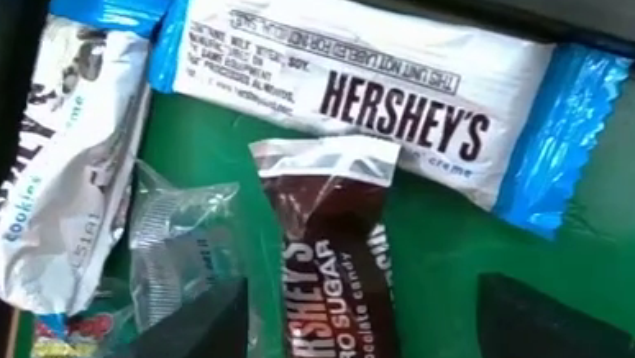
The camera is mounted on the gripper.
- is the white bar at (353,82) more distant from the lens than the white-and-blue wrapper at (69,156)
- no
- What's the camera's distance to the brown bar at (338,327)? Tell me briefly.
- About 11.0 centimetres.
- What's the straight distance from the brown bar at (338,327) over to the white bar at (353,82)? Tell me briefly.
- approx 5.0 centimetres
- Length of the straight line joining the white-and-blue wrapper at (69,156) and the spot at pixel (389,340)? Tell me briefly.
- 8.4 centimetres or so.
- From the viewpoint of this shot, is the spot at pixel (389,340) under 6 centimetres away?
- no
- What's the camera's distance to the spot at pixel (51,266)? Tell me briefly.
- 12.8 centimetres, roughly.
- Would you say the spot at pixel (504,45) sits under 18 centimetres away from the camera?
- yes
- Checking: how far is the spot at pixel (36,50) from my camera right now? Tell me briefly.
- Approximately 13.9 centimetres.
